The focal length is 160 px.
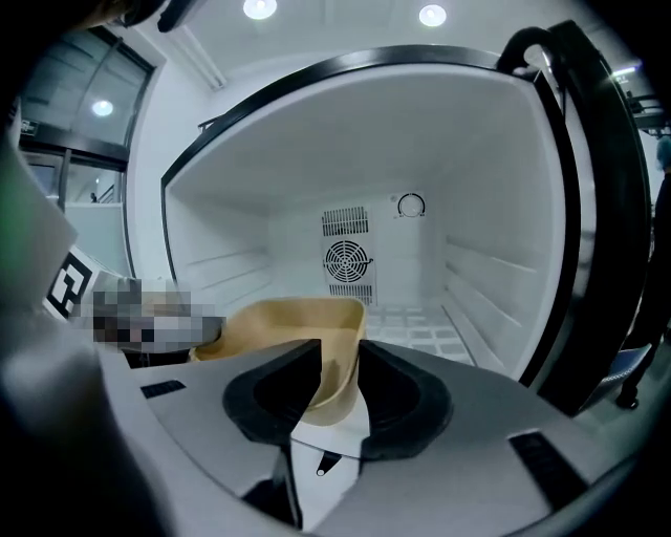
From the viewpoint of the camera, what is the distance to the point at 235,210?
25.4cm

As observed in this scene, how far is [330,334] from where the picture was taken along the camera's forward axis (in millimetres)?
163

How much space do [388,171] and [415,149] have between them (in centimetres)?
6.7

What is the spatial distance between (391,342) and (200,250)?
30.3 cm

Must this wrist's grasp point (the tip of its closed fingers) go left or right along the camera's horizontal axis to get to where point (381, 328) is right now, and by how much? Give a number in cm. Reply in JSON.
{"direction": "right", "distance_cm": 7.4}

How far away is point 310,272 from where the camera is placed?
1.104ft

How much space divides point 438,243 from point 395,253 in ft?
0.248

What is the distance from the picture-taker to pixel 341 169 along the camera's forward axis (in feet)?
0.639

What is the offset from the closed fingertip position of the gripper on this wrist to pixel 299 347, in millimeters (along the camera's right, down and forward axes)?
(-16, -1, -15)

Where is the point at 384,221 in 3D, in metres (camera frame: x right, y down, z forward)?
(0.084, -0.077, 0.267)

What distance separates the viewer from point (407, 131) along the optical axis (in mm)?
108

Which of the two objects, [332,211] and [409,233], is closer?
[409,233]

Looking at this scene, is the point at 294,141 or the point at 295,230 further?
the point at 295,230

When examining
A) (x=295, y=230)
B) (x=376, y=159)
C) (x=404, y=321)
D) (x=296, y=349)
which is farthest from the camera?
(x=295, y=230)

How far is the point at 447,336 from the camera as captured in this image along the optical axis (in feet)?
0.584

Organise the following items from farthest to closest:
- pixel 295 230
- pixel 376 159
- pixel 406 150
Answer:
pixel 295 230 > pixel 376 159 > pixel 406 150

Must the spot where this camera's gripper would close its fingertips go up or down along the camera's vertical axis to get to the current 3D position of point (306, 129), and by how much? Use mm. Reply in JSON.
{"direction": "up", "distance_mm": 163}

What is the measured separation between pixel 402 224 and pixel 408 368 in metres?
0.242

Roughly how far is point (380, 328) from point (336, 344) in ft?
0.329

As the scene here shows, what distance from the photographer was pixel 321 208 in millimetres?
296

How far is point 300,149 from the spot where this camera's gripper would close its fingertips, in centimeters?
17.3

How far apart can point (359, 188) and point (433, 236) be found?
0.153 meters

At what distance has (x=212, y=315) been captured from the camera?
0.210m

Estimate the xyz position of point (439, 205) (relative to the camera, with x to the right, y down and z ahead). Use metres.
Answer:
(0.169, -0.099, 0.224)

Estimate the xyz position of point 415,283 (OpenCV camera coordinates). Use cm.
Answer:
(14.6, 3.4, 27.3)

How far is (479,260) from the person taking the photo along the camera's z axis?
13.5 centimetres

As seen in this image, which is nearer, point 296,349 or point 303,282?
point 296,349
